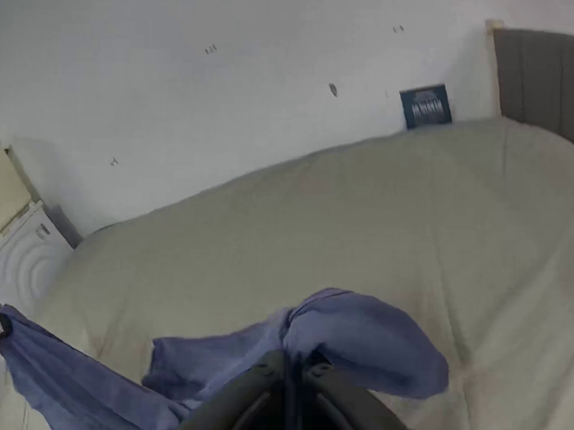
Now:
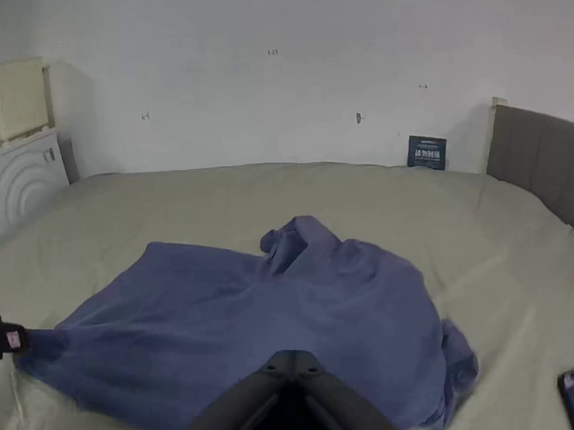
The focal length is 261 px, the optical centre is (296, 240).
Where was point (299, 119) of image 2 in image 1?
[268, 113]
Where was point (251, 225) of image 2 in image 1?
[228, 287]
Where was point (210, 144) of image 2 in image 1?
[185, 169]
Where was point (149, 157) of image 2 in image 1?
[134, 200]
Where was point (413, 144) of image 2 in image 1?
[407, 100]
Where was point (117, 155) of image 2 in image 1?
[105, 207]
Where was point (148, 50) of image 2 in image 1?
[89, 97]
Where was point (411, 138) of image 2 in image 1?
[403, 95]
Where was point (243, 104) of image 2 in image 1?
[202, 117]
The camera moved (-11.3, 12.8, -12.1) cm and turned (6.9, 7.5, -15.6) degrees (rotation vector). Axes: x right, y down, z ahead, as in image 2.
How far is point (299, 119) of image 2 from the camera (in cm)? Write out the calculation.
Match in image 1: (268, 113)
Lens distortion: too large to triangulate
Depth ~ 99.6 cm
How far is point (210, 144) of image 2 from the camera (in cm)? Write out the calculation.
Match in image 1: (185, 169)
Lens distortion: too large to triangulate
Depth ~ 108.2 cm
